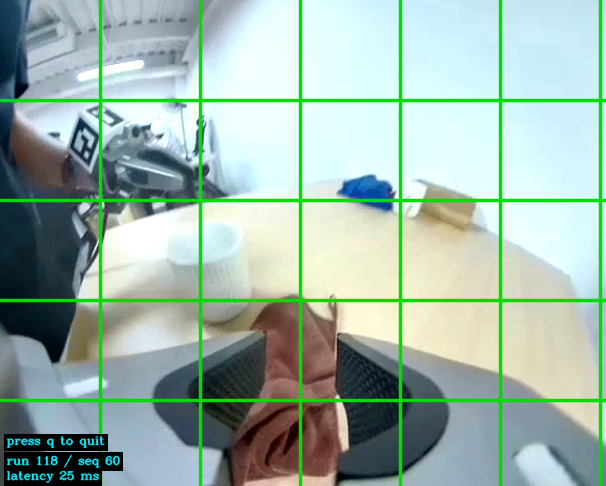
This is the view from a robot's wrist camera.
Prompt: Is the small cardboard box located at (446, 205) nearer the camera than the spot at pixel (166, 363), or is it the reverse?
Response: The spot at pixel (166, 363)

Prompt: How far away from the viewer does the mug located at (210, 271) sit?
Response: 18.1 cm

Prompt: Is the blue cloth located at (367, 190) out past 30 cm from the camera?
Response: Yes

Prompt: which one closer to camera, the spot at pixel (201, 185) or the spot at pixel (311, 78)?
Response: The spot at pixel (311, 78)

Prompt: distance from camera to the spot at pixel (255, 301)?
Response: 25.5 cm

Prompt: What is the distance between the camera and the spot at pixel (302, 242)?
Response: 38.8 cm

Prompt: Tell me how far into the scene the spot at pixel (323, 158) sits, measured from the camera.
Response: 102.6 cm

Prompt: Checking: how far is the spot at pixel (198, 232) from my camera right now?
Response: 23.1 cm

